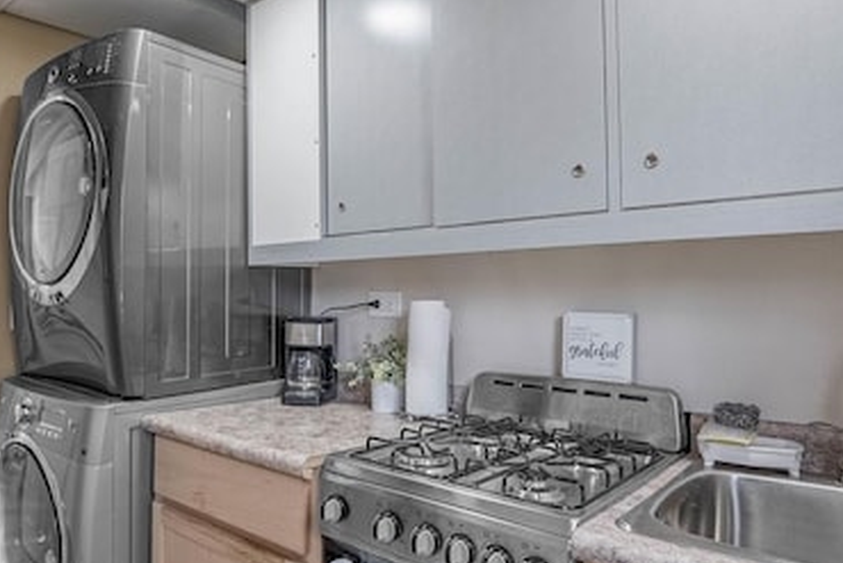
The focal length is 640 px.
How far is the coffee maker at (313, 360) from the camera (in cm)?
198.9
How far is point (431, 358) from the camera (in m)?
1.800
